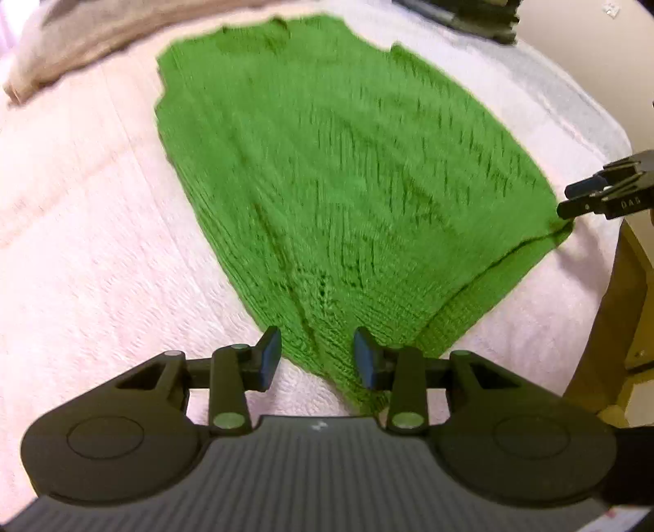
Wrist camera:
**Question:** how far away is pixel (x=303, y=386) from the camera in this shot
**Answer:** 18.1 centimetres

**Question:** how far away is the green knit garment located at (x=347, y=164) from the camera in this shot
**Answer:** 25.5 centimetres

**Question:** how far away is pixel (x=275, y=73) from the camera in this shot
**Answer:** 31.5 centimetres

**Question:** how far away is pixel (x=468, y=368) from the camera in this shot
**Answer:** 8.4 centimetres

**Question:** how far away is the pale pink bedspread located at (x=81, y=204) from the camera in this shot
**Answer:** 22.1 centimetres

